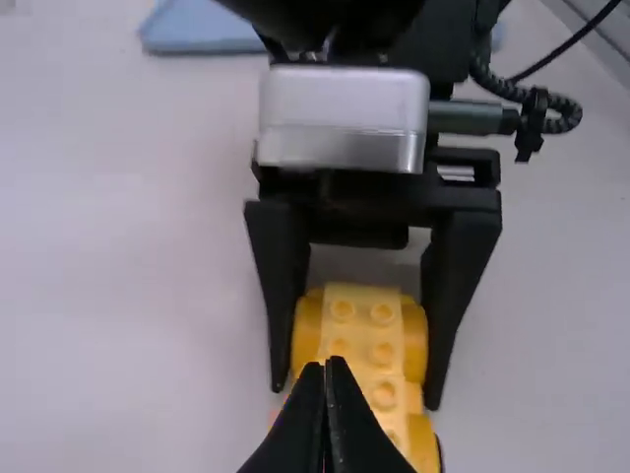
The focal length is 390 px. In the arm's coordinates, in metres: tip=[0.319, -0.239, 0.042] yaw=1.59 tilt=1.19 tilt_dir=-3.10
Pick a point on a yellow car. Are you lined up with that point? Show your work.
Yellow car: pixel (363, 334)
Where the gripper would land, going straight down: (337, 457)
Offset right in the image ≈ 0.012 m
Offset up in the image ≈ 0.033 m
Image right, in the arm's axes = (cos(yaw), sin(yaw)) = (cos(1.59), sin(1.59)) = (-0.019, 1.000)
Image up, in the arm's axes = (-sin(yaw), cos(yaw)) = (-1.000, -0.019)
Move = offset right × image right + offset up × image up = 0.012 × (-0.019, 1.000) + 0.033 × (-1.000, -0.019) = (-0.033, 0.011) m
Goal = tip + move = (0.319, -0.239) + (-0.033, 0.011) = (0.286, -0.228) m
Length of the move = √((-0.033)² + 0.011²) = 0.035 m
Lined up (within 0.02 m)? 0.035 ≥ 0.02, so no
